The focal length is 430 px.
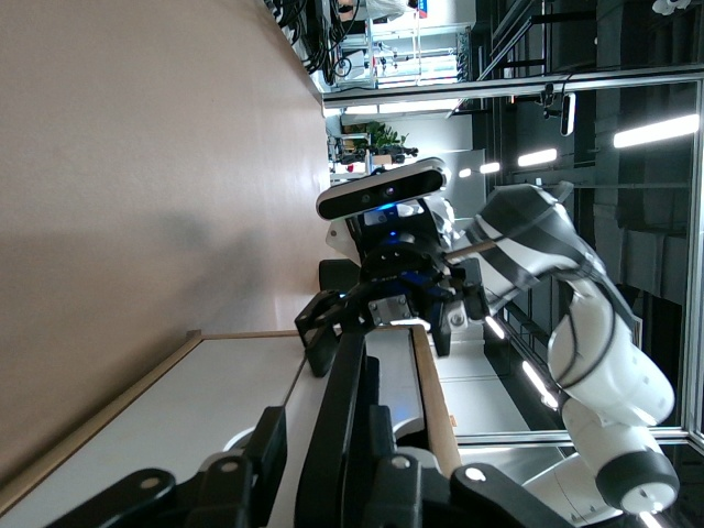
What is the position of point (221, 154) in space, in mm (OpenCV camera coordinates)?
(-153, -131, 486)

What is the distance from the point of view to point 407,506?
91mm

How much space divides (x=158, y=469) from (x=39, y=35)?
0.249m

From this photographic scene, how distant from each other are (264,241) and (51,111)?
1.301 ft

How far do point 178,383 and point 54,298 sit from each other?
0.097 meters

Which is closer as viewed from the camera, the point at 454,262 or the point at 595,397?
the point at 454,262

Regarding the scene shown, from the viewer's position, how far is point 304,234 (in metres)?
0.925

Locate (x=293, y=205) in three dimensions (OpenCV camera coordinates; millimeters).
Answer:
(-123, -125, 841)

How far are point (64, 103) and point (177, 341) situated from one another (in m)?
0.196

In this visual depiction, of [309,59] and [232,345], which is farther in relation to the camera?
[309,59]

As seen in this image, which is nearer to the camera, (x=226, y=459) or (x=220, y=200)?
(x=226, y=459)

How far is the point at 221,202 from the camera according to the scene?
0.478 metres

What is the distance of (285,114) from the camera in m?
0.821

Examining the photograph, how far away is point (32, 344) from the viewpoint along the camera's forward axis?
215 mm

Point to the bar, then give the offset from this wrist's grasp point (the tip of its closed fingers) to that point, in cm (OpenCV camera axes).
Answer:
[336, 440], offset (0.3, 0.0, -0.9)

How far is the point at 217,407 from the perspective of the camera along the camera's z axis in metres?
0.256

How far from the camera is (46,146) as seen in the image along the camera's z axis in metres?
0.233

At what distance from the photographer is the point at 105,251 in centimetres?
27.5
